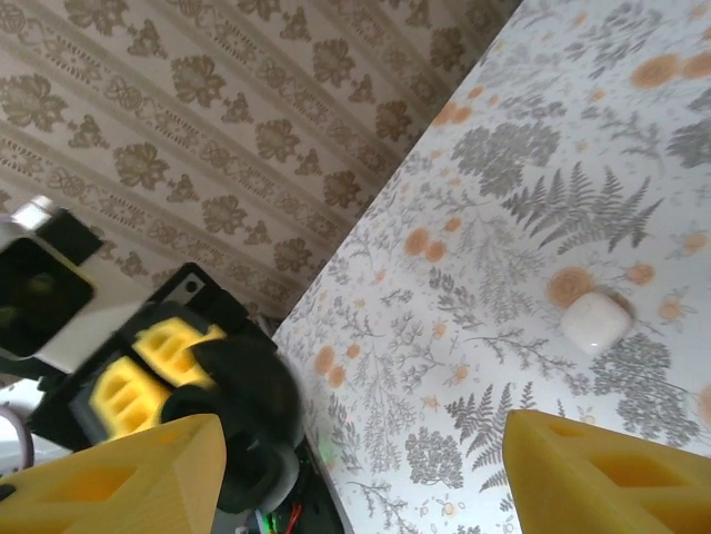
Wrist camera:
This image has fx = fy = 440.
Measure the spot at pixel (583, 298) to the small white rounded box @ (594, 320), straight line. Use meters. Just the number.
0.022
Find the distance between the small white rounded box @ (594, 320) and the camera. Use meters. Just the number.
0.340
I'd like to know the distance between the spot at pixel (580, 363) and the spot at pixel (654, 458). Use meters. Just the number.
0.321
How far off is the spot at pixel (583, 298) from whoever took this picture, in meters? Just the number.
0.355
